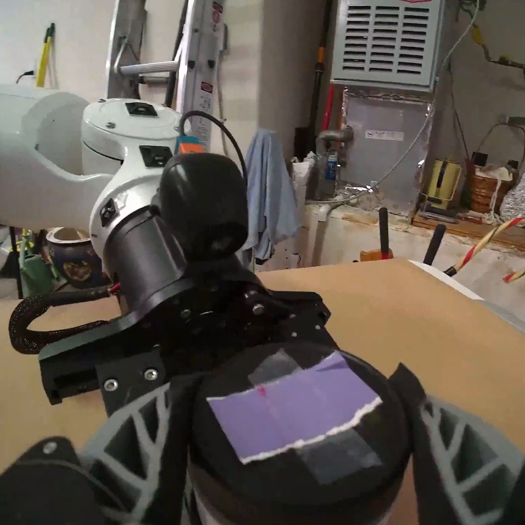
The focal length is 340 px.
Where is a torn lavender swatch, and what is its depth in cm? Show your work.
Pixel: (293, 411)
Edge pixels: (225, 433), (365, 383)
Size in the image = sqrt((365 - 225)^2 + (433 - 383)^2) = 149 px
Actual size ≈ 4.7 cm
Depth = focal length * actual size / size in the image = 340 * 4.7 / 149 = 10.7 cm
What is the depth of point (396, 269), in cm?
39.2
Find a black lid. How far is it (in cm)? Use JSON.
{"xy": [274, 495], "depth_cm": 7.8}
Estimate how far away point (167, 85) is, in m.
1.301
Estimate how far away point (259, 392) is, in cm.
10.2
